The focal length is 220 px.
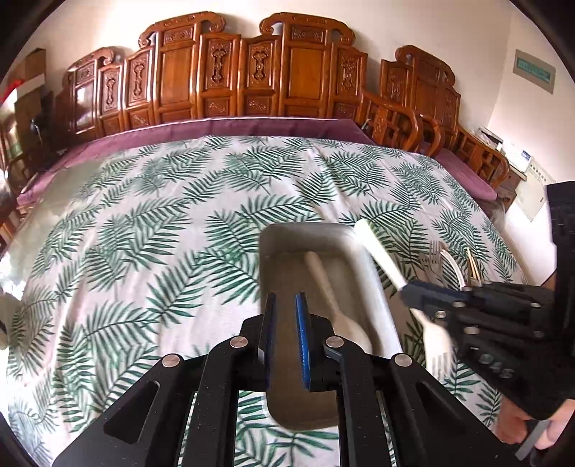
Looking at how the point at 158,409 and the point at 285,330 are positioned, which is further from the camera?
the point at 285,330

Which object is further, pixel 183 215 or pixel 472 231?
pixel 472 231

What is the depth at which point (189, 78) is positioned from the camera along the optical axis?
0.844 m

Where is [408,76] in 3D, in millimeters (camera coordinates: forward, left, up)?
(907, -745, 1036)

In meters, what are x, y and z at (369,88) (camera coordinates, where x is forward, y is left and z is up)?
(1.002, -0.488, 0.927)

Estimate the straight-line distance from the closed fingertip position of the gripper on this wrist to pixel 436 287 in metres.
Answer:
0.110

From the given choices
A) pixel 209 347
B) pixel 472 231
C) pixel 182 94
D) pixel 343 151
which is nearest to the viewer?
pixel 209 347

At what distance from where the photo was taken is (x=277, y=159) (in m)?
0.462

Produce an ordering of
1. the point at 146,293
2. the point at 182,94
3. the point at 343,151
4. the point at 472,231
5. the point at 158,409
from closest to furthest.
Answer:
the point at 158,409 → the point at 146,293 → the point at 472,231 → the point at 343,151 → the point at 182,94

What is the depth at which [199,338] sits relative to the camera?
0.204m

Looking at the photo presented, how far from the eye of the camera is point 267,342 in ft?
0.268

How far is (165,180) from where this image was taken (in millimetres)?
383

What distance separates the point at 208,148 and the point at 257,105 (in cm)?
72.1

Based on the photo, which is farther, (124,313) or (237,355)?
(124,313)

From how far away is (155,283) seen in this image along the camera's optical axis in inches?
9.37

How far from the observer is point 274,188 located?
1.264 ft

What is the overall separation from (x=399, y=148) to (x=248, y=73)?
0.838 metres

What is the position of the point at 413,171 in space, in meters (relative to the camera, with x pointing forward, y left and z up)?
(0.520, -0.351, 0.202)

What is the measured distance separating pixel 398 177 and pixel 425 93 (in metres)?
1.131

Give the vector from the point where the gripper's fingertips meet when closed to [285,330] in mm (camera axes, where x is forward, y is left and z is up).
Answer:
(91, 2, -55)

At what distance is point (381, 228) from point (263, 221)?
0.625 ft

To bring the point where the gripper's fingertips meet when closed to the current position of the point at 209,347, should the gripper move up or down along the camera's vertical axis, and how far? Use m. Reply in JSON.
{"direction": "down", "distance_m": 0.071}

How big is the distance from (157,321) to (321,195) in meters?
0.325

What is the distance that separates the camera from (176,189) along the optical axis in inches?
14.37

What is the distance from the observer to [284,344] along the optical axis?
211 millimetres

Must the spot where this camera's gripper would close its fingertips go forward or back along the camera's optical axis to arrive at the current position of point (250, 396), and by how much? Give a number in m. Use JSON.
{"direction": "forward", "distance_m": 0.041}

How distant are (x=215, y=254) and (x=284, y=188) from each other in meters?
0.182
